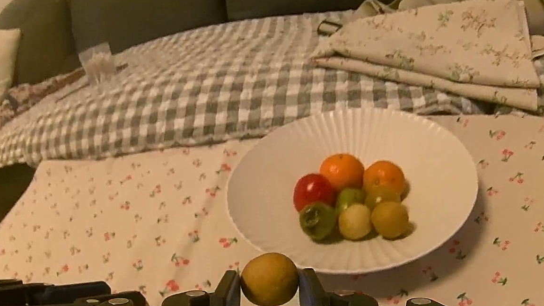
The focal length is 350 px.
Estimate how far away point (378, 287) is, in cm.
24.3
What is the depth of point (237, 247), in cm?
30.9
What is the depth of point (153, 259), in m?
0.317
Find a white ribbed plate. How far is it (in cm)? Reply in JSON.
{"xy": [437, 166], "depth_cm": 28.9}
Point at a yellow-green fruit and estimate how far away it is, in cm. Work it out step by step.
Location: (390, 217)
Endpoints: (371, 222), (408, 217)
Span in the image = √((408 − 371)² + (222 − 217)²) = 37 px
Physical span ≈ 2.7 cm
Distance = focal length × physical span / span in the image = 350 × 2.7 / 37 = 25.5 cm
